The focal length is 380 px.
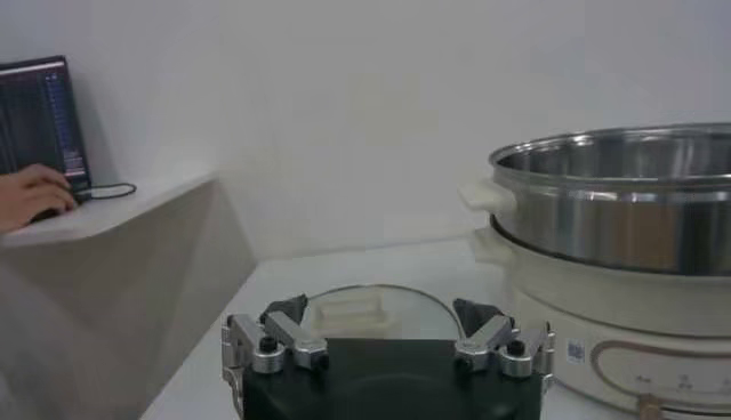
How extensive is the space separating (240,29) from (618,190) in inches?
26.74

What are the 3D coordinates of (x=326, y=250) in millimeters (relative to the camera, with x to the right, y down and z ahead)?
(-85, 74, 817)

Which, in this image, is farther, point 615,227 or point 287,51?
point 287,51

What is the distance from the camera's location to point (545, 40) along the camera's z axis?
0.664 metres

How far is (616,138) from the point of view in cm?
48.4

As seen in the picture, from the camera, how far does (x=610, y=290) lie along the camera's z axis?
0.311 meters

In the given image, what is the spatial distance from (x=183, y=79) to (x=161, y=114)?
88 millimetres

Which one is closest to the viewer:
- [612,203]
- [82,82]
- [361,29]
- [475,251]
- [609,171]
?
[612,203]

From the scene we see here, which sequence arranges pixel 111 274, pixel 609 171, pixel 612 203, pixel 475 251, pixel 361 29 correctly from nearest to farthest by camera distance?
pixel 612 203 → pixel 475 251 → pixel 609 171 → pixel 361 29 → pixel 111 274

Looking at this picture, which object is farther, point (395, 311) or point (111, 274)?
point (111, 274)

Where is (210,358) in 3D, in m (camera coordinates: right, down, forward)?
(-0.219, 0.202, 0.531)

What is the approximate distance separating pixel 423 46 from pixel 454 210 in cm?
31.9

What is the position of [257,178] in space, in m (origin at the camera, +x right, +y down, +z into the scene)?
(-0.225, -0.078, 0.784)

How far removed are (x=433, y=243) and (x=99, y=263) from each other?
0.765 metres

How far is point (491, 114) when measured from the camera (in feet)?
2.325

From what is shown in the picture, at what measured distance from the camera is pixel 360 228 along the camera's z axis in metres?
0.797

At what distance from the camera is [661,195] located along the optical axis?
26.8 centimetres

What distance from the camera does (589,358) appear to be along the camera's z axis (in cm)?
34.5

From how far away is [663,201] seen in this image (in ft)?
0.879

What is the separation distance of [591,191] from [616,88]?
0.514 m

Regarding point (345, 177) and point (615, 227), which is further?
point (345, 177)

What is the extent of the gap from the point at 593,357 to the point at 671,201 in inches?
6.31

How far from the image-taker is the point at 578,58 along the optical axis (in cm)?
66.8
